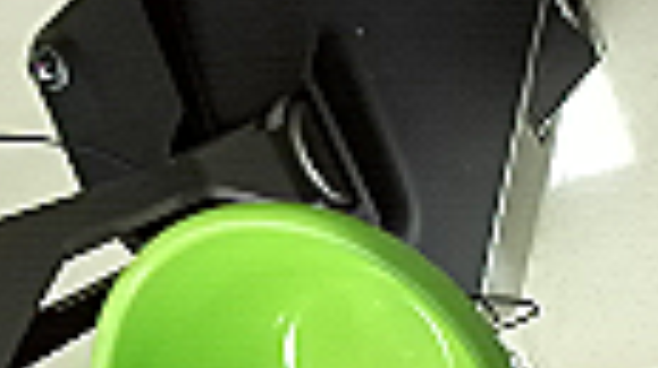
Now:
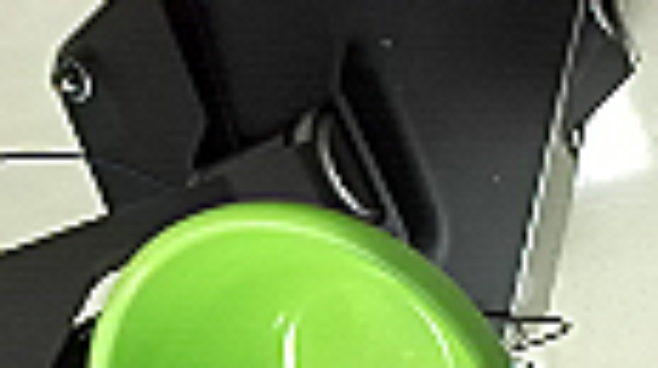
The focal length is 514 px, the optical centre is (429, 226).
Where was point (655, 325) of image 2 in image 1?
[626, 310]
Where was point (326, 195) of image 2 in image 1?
[297, 178]
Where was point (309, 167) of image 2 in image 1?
[281, 151]
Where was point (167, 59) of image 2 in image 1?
[143, 47]
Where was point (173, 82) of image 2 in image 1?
[149, 69]
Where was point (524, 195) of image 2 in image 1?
[491, 184]
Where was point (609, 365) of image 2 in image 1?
[583, 349]
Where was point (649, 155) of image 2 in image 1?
[621, 144]
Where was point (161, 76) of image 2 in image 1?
[138, 64]
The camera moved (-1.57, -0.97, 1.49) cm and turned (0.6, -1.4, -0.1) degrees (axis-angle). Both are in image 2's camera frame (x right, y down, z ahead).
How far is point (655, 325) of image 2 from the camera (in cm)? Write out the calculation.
In image 1: (626, 310)
Lens distortion: small
Corrected for the turn = (626, 310) rotated by (-0.6, 1.4, 0.1) degrees = (641, 317)
Parallax in x = 641 - 655 = -14 px
Pixels from centre = 641 - 429 = 212 px
Depth = (focal length * move right - pixels from centre * move ahead) / parallax = (514 * (-1.57) - 212 * 1.49) / (-14) = (-806.98 - 315.88) / (-14) = -1122.86 / (-14) = 80.2 cm
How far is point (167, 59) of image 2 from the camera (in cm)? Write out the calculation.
In image 1: (143, 47)
Lens distortion: small
Corrected for the turn = (143, 47) rotated by (-0.6, 1.4, 0.1) degrees = (161, 55)
Parallax in x = 161 - 167 = -6 px, too small to triangulate
Estimated depth ≈ 58.5 cm
